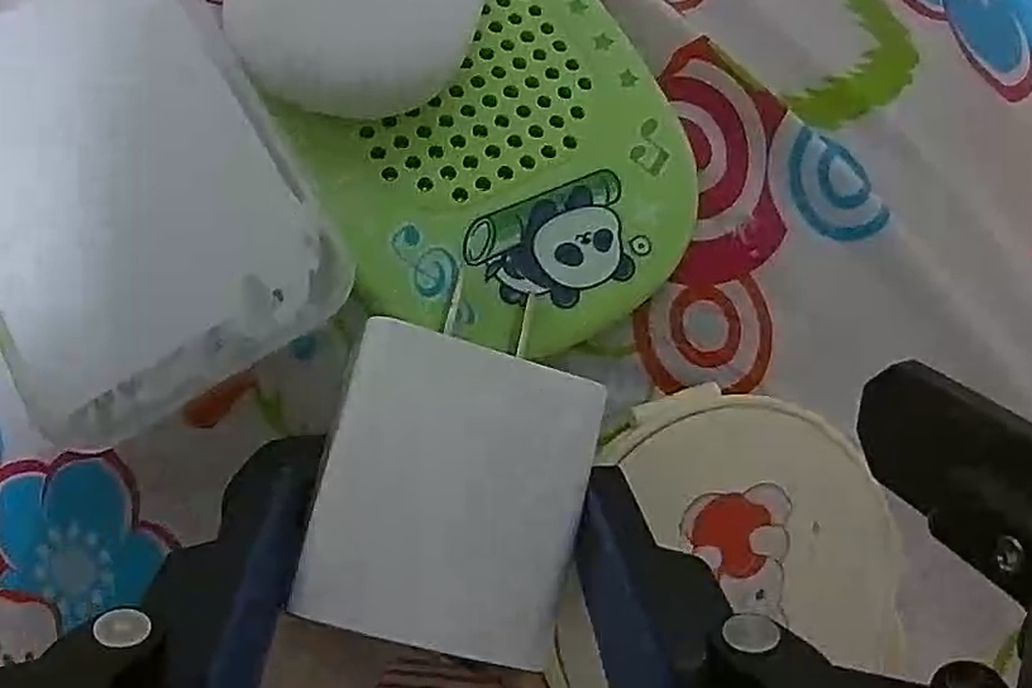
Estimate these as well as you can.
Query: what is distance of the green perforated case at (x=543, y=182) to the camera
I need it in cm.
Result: 14.3 cm.
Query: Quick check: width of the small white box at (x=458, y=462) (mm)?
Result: 37 mm.
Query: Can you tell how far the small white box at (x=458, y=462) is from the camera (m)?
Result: 0.108 m.
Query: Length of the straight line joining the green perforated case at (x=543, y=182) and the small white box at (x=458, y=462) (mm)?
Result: 59 mm.
